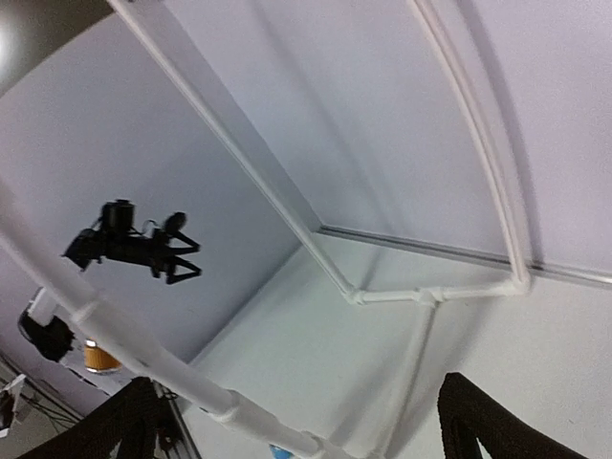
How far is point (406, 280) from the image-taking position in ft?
2.144

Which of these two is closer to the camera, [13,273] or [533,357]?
[533,357]

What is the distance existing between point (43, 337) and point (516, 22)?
0.987m

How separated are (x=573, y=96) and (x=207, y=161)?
3.044 ft

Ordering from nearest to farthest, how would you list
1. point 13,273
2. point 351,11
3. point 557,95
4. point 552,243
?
point 557,95, point 351,11, point 552,243, point 13,273

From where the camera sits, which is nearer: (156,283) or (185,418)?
(185,418)

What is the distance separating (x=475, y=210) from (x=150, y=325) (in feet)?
2.990

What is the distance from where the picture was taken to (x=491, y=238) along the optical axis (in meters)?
0.595

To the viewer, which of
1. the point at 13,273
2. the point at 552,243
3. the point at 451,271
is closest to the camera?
the point at 552,243

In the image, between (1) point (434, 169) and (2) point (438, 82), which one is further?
(1) point (434, 169)

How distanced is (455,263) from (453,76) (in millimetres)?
396

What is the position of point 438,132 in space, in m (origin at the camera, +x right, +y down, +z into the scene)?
(0.235, -0.165, 0.507)

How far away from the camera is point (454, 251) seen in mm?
640

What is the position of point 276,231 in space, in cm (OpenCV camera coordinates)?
(-7.7, 0.5, 114.1)

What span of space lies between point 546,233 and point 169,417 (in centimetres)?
95.4

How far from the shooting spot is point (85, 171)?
2.496 ft

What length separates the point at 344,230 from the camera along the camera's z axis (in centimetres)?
93.9

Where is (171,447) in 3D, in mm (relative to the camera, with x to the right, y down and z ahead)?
(-311, 528, 644)

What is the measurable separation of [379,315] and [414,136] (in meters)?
0.350

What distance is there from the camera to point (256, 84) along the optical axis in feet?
2.510

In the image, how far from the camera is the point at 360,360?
22.65 inches

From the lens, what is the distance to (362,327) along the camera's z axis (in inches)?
24.78

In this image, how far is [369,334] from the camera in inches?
23.98
